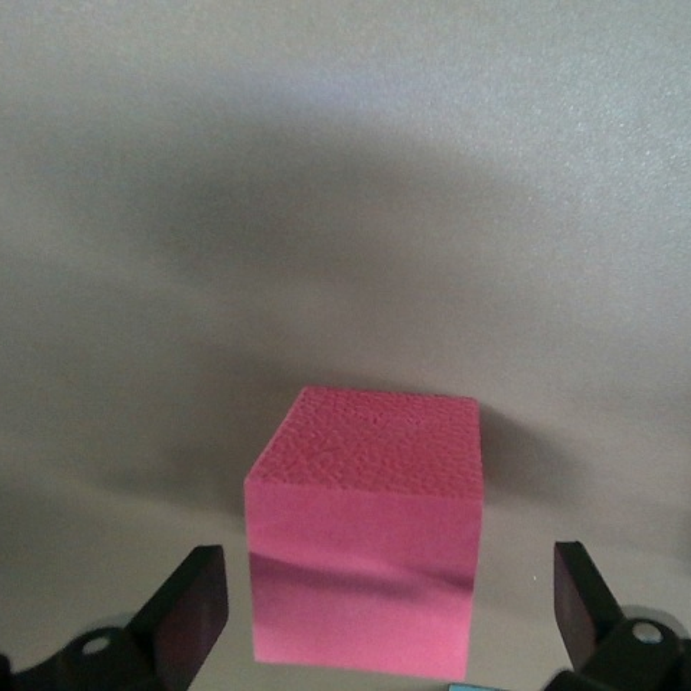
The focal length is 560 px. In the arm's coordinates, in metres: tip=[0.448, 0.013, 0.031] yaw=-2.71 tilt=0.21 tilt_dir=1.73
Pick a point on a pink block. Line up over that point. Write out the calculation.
Pink block: pixel (364, 485)
Where the gripper would land: (391, 550)
Gap right in the image ≈ -0.003 m
Gap up in the image ≈ 0.036 m
Image right, in the arm's axes = (cos(yaw), sin(yaw)) = (cos(-2.71), sin(-2.71)) = (-0.908, -0.418)
Image up, in the arm's axes = (-sin(yaw), cos(yaw)) = (0.418, -0.908)
Move = gap right × image right + gap up × image up = -0.003 × (-0.908, -0.418) + 0.036 × (0.418, -0.908) = (0.018, -0.031) m
New position = tip + move = (0.448, 0.013) + (0.018, -0.031) = (0.466, -0.018) m
Length of the move = √(0.018² + (-0.031)²) = 0.036 m
Lined up before the move (within 0.02 m)? 0.036 ≥ 0.02, so no
